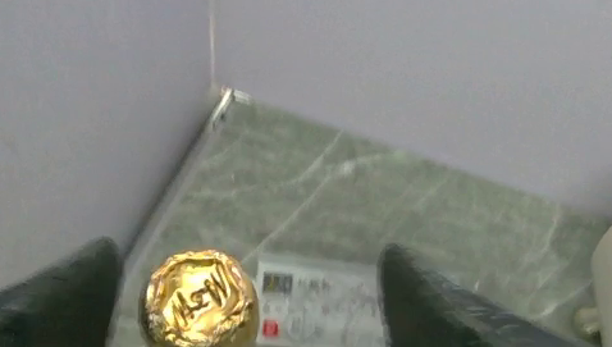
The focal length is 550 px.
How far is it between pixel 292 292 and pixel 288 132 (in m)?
0.180

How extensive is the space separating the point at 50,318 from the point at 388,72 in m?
0.455

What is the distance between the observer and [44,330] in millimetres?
96

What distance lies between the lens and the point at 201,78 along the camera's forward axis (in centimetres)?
57.2

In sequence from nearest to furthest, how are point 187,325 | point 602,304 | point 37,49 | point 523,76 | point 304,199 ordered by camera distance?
1. point 187,325
2. point 37,49
3. point 602,304
4. point 523,76
5. point 304,199

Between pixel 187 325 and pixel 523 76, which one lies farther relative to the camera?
pixel 523 76

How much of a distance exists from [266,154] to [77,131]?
0.226 metres

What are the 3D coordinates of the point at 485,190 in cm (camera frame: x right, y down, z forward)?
(17.7, 1.7, 55.8)

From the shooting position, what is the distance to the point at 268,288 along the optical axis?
1.545 feet

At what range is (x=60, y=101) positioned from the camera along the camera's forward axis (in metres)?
0.336

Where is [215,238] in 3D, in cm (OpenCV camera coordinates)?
(-8.3, 6.0, 49.8)

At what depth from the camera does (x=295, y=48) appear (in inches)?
21.20

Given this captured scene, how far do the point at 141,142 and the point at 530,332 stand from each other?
427mm

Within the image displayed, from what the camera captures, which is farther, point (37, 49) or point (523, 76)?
point (523, 76)

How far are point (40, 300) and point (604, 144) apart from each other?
0.505 m

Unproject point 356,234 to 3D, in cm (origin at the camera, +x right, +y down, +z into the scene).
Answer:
(4.6, 5.7, 51.4)

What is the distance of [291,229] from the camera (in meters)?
0.511

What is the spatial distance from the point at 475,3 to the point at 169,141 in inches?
11.79

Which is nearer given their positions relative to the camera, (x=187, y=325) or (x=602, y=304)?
(x=187, y=325)

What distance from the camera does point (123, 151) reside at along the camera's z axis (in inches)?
17.36

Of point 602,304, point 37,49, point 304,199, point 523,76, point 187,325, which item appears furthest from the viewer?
point 304,199

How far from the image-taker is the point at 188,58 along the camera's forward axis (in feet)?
1.713

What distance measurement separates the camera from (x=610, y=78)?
450 mm
